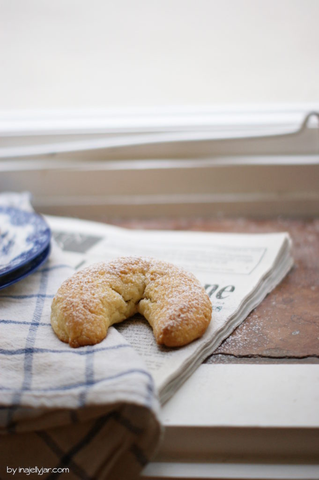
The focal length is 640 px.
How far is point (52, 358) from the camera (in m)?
0.441
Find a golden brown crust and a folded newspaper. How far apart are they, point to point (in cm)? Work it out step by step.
Golden brown crust: at (128, 298), depth ≈ 48.4 cm
Folded newspaper: at (199, 256), depth ≈ 58.4 cm
Gap across the image ≈ 6.6 cm
Depth gap = 58.4 - 48.4 = 10.0 cm
Distance = sqrt(gap across the image^2 + depth gap^2) = sqrt(6.6^2 + 10.0^2) = 12.0 cm
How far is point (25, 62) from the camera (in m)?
0.699
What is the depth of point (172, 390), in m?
0.433
